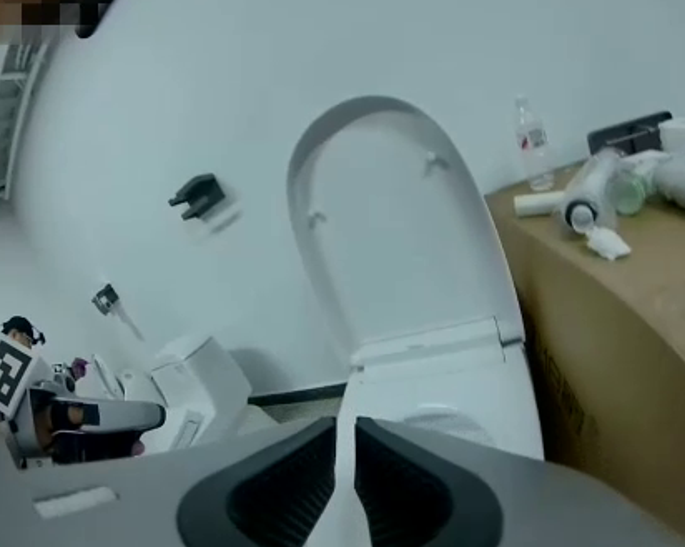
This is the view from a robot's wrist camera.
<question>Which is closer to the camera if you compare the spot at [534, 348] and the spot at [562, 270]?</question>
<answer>Should be the spot at [562, 270].</answer>
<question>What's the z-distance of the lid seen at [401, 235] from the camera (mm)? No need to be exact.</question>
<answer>Roughly 482 mm.</answer>
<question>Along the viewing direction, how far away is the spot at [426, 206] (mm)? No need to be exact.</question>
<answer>Close to 448 mm.</answer>
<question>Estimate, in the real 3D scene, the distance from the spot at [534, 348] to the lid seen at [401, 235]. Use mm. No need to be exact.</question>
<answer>About 357 mm apart.</answer>
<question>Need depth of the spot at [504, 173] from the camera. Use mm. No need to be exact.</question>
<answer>About 599 mm.</answer>
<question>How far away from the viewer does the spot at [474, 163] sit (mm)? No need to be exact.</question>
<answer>Depth: 612 mm.</answer>
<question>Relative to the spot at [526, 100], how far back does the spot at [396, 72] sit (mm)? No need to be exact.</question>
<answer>The spot at [396, 72] is farther by 131 mm.</answer>
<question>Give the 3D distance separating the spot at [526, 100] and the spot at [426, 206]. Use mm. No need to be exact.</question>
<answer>Close to 366 mm.</answer>
